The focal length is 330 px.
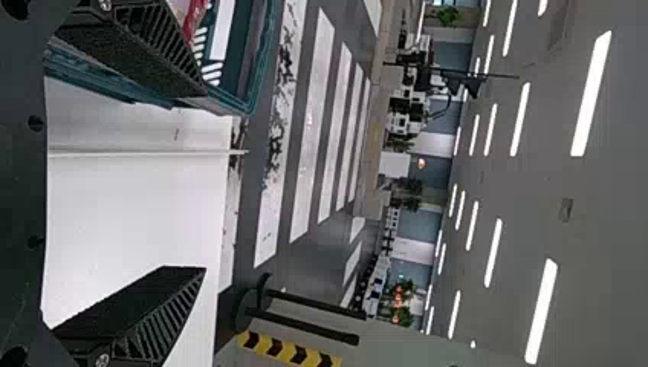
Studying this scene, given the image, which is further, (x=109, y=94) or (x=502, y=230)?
(x=502, y=230)

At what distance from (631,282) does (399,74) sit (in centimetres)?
504.2

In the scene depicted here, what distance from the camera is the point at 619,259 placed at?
99.47 inches

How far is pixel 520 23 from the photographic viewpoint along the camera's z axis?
672.0 cm

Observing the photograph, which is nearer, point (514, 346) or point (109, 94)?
point (109, 94)

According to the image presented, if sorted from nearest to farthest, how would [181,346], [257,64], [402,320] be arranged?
[257,64], [181,346], [402,320]

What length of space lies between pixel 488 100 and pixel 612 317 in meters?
7.406

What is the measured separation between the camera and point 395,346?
2.615 m

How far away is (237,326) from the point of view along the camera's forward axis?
2.387 metres

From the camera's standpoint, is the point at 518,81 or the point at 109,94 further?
the point at 518,81

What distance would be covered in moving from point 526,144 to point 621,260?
3.056 m

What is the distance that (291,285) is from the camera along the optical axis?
3539mm

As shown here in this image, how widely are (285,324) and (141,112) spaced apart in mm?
2231

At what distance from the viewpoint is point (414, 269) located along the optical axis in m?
14.096

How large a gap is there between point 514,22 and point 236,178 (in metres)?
7.914

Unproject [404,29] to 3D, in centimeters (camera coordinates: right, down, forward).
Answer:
(219.3, -417.7, 904.8)

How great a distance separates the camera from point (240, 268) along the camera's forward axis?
7.746 feet

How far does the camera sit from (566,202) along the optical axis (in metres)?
3.539

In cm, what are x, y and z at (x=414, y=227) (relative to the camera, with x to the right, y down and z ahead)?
(387.2, 193.1, 1415.5)

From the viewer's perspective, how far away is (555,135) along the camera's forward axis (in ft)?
13.589

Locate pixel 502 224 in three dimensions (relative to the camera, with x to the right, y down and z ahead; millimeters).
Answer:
(3110, 737, 5767)

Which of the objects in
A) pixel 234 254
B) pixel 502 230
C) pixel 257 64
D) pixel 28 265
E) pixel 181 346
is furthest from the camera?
pixel 502 230

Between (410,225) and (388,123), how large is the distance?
662.5 centimetres
